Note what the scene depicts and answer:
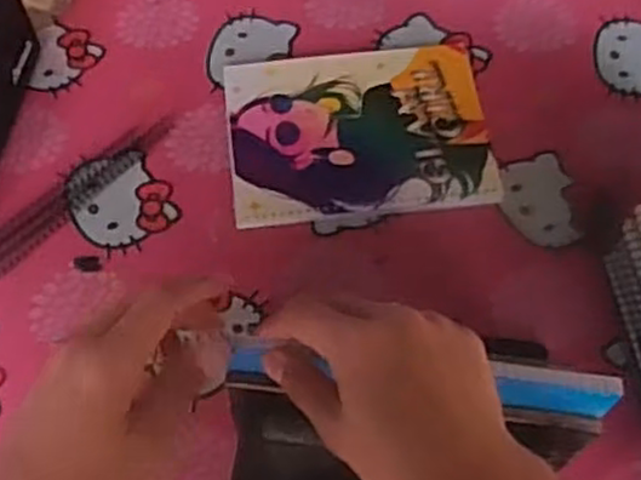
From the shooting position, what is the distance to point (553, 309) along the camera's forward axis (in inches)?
24.16

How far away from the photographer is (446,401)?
1.204 ft

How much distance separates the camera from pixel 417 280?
619 mm

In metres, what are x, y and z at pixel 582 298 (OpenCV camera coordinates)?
(0.186, 0.042, 0.616)

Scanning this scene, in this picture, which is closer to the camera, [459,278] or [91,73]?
[459,278]

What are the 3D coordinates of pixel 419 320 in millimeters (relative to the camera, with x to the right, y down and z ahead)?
(45, 37, 396)

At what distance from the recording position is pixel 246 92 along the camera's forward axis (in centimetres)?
68.8

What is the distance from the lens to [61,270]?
2.029 ft

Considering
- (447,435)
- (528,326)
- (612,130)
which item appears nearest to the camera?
(447,435)

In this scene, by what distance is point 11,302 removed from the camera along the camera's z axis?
60.7cm

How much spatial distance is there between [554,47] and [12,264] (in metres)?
0.464

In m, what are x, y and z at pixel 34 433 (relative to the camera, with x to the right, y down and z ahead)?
(-0.124, 0.083, 0.381)

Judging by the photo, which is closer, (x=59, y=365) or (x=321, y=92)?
(x=59, y=365)

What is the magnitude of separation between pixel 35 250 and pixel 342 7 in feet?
1.067

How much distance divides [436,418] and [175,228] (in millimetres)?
326

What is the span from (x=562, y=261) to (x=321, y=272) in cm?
17.6

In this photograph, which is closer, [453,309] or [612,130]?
[453,309]

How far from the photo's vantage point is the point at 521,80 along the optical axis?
70.6cm

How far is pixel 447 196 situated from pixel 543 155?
0.285 ft

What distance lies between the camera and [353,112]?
0.678 m

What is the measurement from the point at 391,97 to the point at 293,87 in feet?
0.258

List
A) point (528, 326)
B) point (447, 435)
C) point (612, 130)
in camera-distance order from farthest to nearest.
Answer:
point (612, 130) → point (528, 326) → point (447, 435)

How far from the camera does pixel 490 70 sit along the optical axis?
708mm
